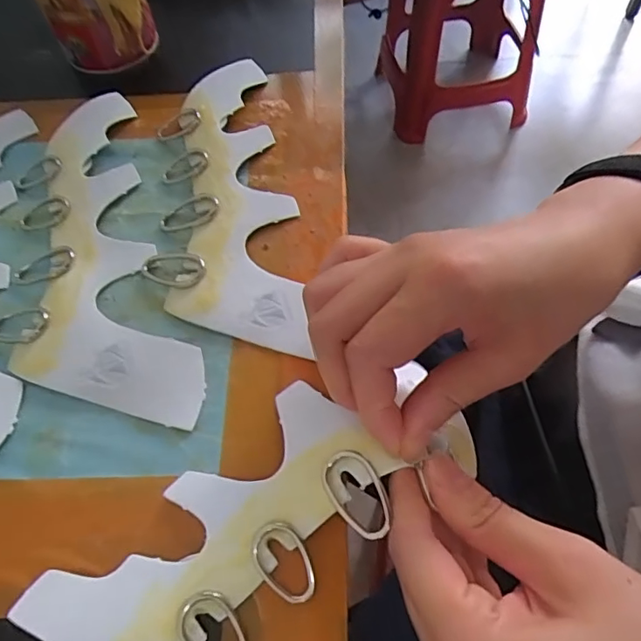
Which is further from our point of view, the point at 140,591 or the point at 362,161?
the point at 362,161

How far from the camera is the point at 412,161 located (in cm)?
137.3

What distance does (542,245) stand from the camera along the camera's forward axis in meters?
0.20

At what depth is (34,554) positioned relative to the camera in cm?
21.0

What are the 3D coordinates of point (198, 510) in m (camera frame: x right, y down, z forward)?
(-0.047, 0.074, 0.208)

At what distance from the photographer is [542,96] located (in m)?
1.58

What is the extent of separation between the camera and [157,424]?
23.3 cm

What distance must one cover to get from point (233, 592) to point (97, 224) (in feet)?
0.65

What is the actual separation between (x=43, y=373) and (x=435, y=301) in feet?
0.58

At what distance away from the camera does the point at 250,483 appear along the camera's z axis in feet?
0.69

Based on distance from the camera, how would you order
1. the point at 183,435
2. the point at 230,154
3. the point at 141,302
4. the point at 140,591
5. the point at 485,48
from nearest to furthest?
1. the point at 140,591
2. the point at 183,435
3. the point at 141,302
4. the point at 230,154
5. the point at 485,48

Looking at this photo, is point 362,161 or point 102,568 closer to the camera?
point 102,568

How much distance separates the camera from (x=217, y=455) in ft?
0.74

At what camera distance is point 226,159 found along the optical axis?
0.30 meters

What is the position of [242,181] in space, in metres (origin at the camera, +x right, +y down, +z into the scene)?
(-0.044, -0.078, 0.300)

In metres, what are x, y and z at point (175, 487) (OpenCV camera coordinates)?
(-0.058, 0.067, 0.215)

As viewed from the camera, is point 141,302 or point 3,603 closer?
point 3,603

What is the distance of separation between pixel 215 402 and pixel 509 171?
1.22 metres

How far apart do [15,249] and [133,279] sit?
2.78 inches

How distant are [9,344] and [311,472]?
160 millimetres

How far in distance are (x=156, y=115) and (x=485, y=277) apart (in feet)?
0.82

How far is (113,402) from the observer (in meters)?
0.24

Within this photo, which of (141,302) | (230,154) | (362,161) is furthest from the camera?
(362,161)
